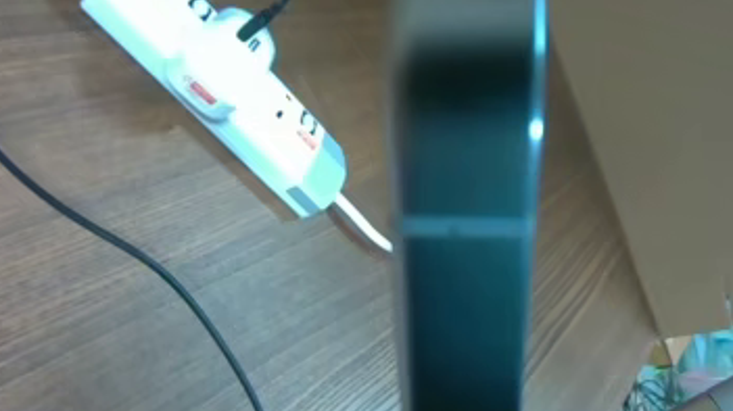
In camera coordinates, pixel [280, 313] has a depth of 48.6 cm.
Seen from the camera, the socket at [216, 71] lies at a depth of 43.2 cm.
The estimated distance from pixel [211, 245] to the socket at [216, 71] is 11.3 cm.
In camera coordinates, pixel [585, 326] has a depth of 78.3 cm.
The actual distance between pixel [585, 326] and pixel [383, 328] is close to 34.2 cm.
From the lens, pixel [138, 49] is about 44.8 cm away.
